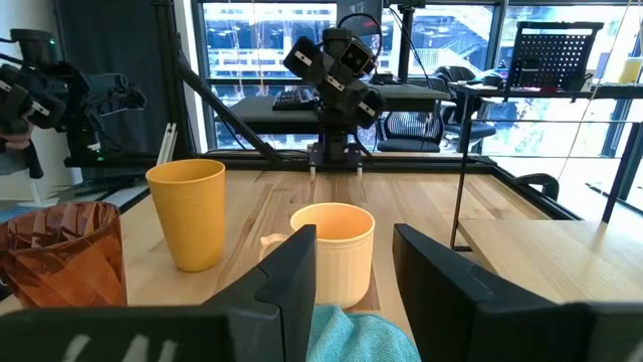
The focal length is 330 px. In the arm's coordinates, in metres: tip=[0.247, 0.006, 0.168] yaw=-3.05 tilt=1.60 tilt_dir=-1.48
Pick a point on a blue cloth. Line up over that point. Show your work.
Blue cloth: at (352, 337)
Going straight down, the gripper lands: below the picture
Gap right in the picture ≈ 0.018 m
Gap up in the picture ≈ 0.138 m
Picture right, in the arm's axes = (cos(yaw), sin(yaw)) = (cos(-3.05), sin(-3.05)) = (-0.996, -0.091)
Picture up, in the arm's axes = (-sin(yaw), cos(yaw)) = (0.091, -0.996)
Move = gap right × picture right + gap up × picture up = 0.018 × (-0.996, -0.091) + 0.138 × (0.091, -0.996) = (-0.005, -0.139) m
Goal = tip + move = (0.247, 0.006) + (-0.005, -0.139) = (0.242, -0.133) m
Length of the move = √((-0.005)² + (-0.139)²) = 0.139 m
Lined up already (within 0.02 m)? 0.139 ≥ 0.02, so no
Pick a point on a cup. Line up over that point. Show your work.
Cup: at (193, 196)
Going straight down, the gripper lands: below the picture
Gap right in the picture ≈ -0.153 m
Gap up in the picture ≈ 0.231 m
Picture right, in the arm's axes = (cos(yaw), sin(yaw)) = (cos(-3.05), sin(-3.05)) = (-0.996, -0.091)
Picture up, in the arm's axes = (-sin(yaw), cos(yaw)) = (0.091, -0.996)
Move = gap right × picture right + gap up × picture up = -0.153 × (-0.996, -0.091) + 0.231 × (0.091, -0.996) = (0.173, -0.216) m
Goal = tip + move = (0.247, 0.006) + (0.173, -0.216) = (0.420, -0.210) m
Length of the move = √(0.173² + (-0.216)²) = 0.277 m
Lined up already (within 0.02 m)? 0.277 ≥ 0.02, so no
